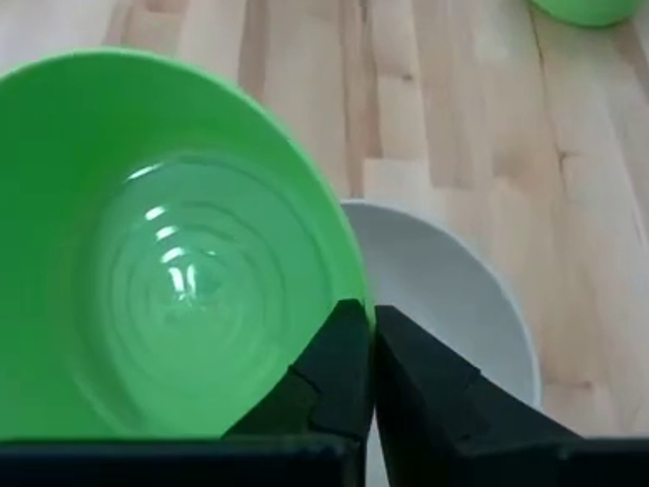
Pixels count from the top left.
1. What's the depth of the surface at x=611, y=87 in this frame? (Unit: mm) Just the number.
464
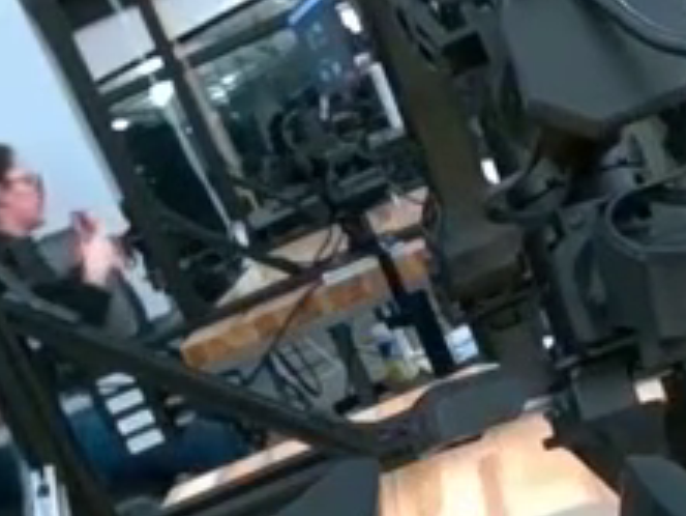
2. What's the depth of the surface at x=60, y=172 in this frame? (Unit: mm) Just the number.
3547
